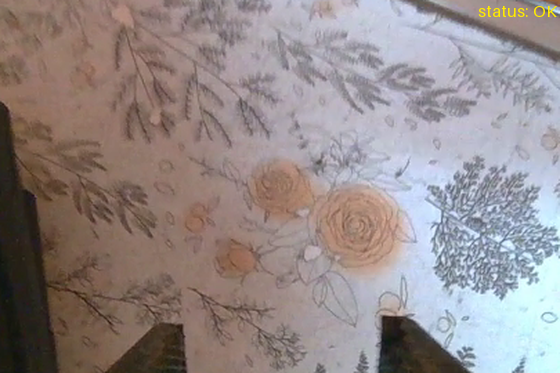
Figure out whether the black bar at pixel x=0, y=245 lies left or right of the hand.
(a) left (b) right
(a)

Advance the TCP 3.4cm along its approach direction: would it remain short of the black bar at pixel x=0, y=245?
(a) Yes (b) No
(a)

